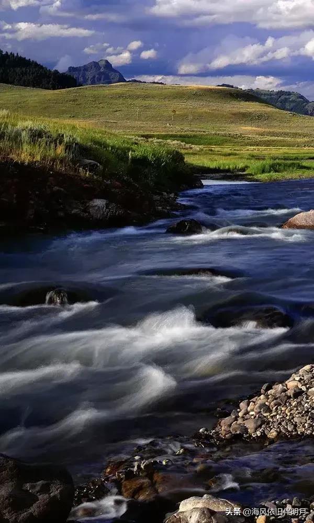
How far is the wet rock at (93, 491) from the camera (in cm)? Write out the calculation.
Edge pixels: (74, 498), (107, 487)
Physical span ≈ 36.8 cm
Span in pixels = sqrt((107 - 74)^2 + (498 - 487)^2) = 35 px
Focal length ≈ 530 px
Depth = focal length * physical span / span in pixels = 530 * 36.8 / 35 = 557.3 cm
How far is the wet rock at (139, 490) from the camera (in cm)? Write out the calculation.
Edge pixels: (121, 492), (157, 492)
Physical span ≈ 37.1 cm
Span in pixels = 157 - 121 = 36 px
Depth = focal length * physical span / span in pixels = 530 * 37.1 / 36 = 546.2 cm
